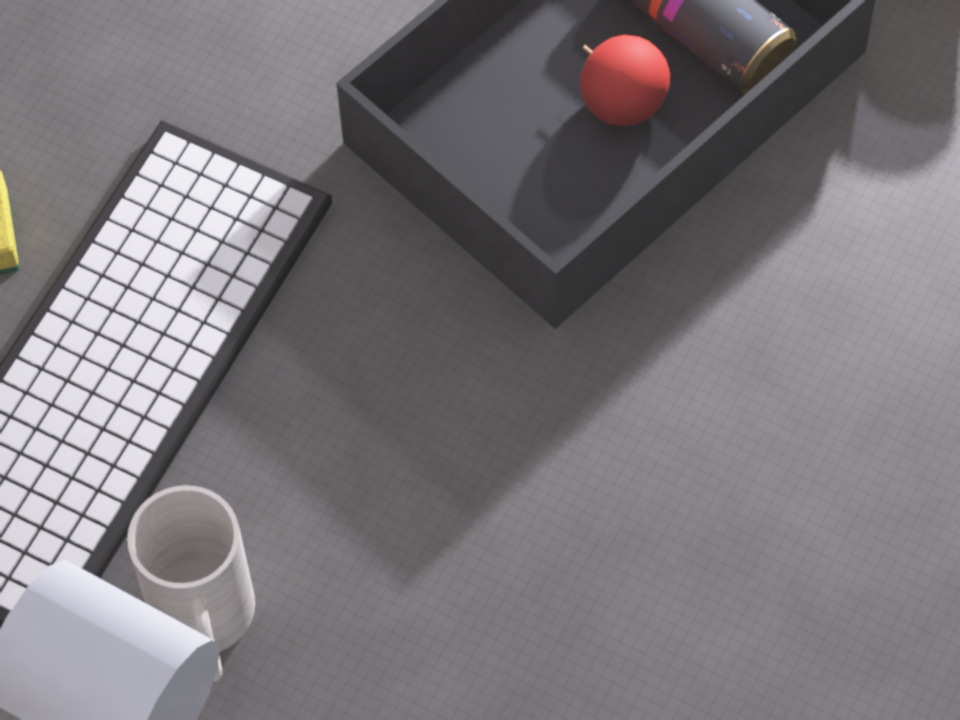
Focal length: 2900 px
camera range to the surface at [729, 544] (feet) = 6
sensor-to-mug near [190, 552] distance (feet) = 6
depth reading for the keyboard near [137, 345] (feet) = 6
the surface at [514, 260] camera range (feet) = 6
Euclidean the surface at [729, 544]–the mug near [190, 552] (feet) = 1
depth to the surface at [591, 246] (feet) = 6
